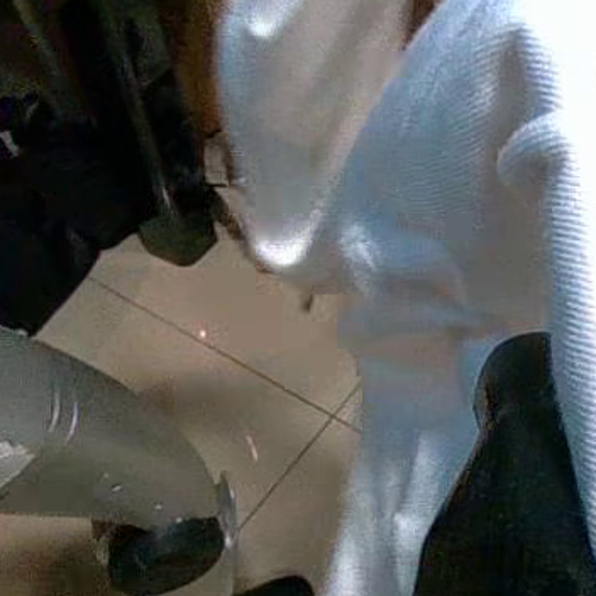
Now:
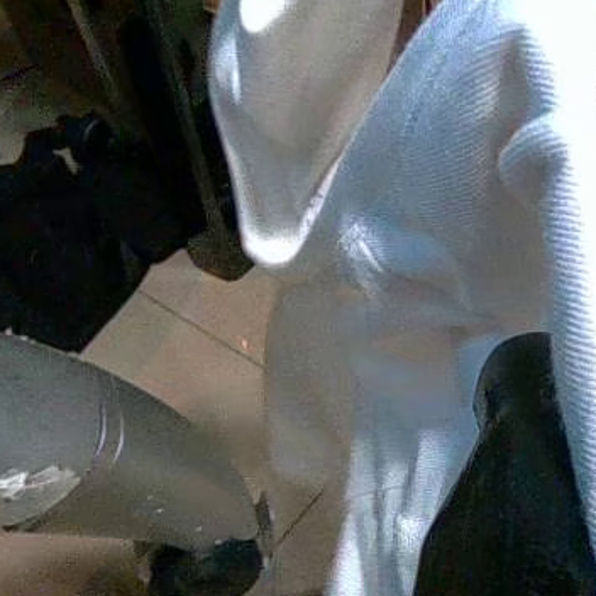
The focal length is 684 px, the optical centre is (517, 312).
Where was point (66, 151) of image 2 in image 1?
[6, 134]
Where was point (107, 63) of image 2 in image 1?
[48, 41]
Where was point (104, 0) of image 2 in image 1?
out of view
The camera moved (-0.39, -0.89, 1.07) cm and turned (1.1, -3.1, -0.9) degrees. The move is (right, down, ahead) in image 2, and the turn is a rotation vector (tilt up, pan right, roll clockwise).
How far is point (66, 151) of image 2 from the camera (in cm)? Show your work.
Same point in image 1: (6, 134)
Lens distortion: small
Corrected for the turn = (6, 134) rotated by (-1.1, 3.1, 0.9) degrees = (66, 147)
Disparity in y = 147 - 151 = -4 px, too small to triangulate
Estimated depth ~ 115.5 cm
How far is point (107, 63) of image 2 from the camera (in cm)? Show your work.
Same point in image 1: (48, 41)
Lens distortion: small
Corrected for the turn = (48, 41) rotated by (-1.1, 3.1, 0.9) degrees = (108, 58)
Disparity in y = 58 - 63 = -5 px, too small to triangulate
Estimated depth ~ 99.7 cm
